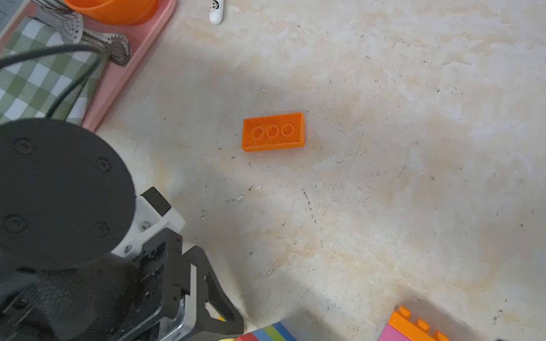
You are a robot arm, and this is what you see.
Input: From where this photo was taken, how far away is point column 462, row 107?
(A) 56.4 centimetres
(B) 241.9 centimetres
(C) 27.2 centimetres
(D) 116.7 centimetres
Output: C
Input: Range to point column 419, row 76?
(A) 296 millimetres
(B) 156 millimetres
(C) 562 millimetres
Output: A
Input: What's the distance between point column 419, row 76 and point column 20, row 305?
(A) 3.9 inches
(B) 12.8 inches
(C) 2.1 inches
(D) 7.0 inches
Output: B
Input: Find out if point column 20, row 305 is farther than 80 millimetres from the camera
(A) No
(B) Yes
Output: B
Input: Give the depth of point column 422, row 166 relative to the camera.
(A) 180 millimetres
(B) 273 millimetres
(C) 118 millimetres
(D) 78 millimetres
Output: B
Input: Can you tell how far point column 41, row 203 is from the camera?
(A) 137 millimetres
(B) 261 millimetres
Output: A
